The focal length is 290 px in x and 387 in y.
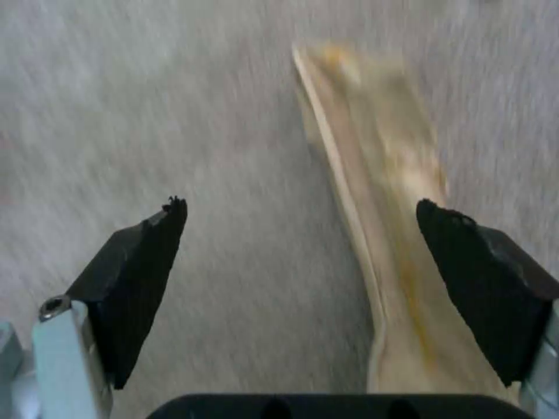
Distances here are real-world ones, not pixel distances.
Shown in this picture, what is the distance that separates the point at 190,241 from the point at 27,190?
0.148m

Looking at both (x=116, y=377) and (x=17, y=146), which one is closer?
(x=116, y=377)

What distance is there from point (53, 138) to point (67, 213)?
5.1 cm

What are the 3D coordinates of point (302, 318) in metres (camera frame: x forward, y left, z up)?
(0.196, -0.015, -0.056)

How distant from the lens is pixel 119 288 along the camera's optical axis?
0.077 metres

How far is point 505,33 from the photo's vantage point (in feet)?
0.637

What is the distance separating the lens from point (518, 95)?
19.0 cm

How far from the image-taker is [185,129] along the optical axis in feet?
0.721

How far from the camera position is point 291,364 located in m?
0.194

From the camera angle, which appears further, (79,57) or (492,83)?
(79,57)

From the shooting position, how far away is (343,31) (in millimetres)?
210

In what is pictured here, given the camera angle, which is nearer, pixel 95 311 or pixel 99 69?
pixel 95 311

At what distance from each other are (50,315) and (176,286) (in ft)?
0.481

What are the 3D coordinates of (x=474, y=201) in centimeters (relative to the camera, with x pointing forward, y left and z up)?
(18.8, -12.9, 0.5)

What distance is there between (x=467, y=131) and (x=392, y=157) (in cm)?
6.1

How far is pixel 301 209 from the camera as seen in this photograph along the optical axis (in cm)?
20.3

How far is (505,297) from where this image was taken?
83 mm
